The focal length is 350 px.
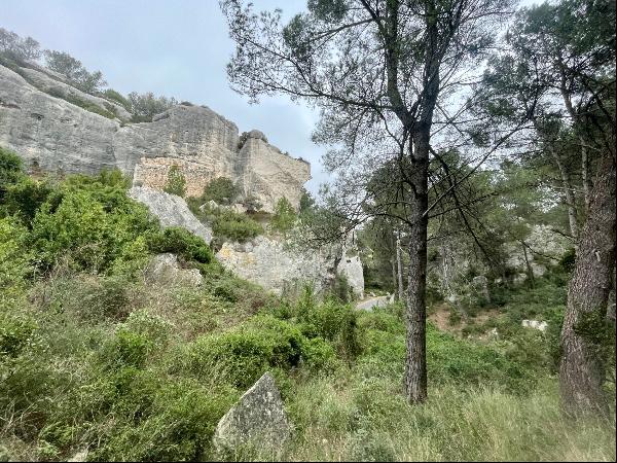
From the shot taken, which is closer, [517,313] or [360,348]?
[360,348]

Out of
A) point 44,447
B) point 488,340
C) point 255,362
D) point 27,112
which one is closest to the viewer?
point 44,447

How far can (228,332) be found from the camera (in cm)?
596

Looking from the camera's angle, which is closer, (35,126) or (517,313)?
(517,313)

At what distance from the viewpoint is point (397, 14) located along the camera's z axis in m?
4.41

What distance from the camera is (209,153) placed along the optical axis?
100ft

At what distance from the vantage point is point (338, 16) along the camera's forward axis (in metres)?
5.03

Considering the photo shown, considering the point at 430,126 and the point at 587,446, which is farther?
the point at 430,126

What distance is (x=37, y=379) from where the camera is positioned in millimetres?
3277

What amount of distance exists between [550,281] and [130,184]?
2573 cm

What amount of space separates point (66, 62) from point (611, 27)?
175 feet

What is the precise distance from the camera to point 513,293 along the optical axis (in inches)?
700

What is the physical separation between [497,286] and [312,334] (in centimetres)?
1472

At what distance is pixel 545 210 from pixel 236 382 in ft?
41.8

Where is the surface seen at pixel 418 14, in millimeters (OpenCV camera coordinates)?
(1294, -2558, 4105)

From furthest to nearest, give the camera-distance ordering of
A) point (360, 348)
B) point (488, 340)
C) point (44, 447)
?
point (488, 340) > point (360, 348) > point (44, 447)

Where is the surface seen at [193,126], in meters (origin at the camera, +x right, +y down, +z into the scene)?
(-10.08, -9.27, 30.55)

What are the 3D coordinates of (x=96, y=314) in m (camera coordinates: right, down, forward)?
(-3.92, 1.53, 6.41)

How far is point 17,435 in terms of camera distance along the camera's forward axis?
286cm

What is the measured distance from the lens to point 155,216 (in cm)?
1371

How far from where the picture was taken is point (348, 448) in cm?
252

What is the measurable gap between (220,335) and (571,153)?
560cm

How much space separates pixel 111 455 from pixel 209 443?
73 centimetres
